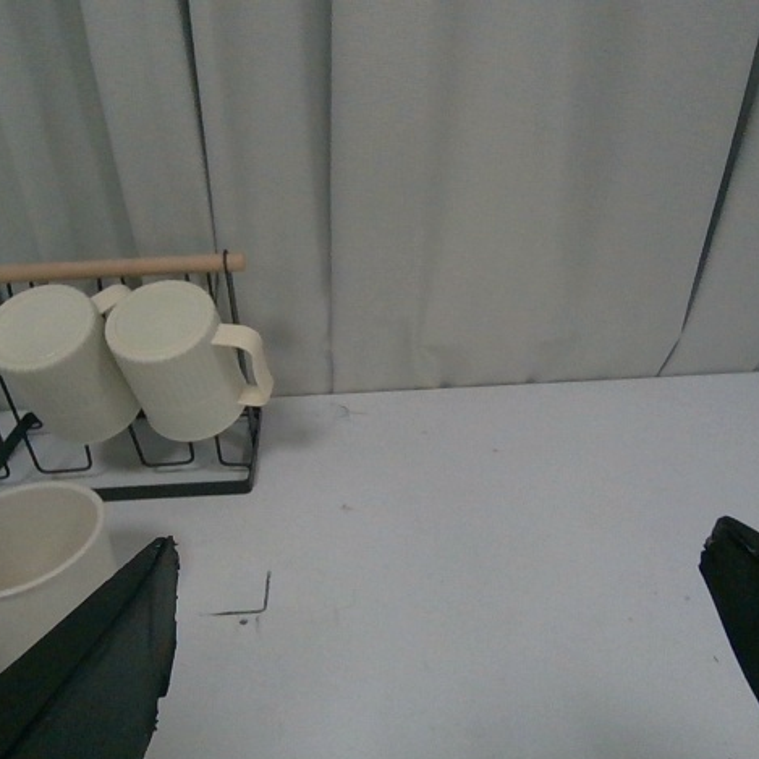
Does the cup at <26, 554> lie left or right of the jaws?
left
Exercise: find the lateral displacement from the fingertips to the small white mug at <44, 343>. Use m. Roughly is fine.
0.21 meters left
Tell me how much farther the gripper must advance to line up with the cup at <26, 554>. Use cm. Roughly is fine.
21 centimeters
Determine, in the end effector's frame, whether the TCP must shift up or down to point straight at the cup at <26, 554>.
down
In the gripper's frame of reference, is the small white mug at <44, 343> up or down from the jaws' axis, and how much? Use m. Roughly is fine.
0.11 meters down
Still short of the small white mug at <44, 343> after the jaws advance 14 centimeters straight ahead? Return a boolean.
true
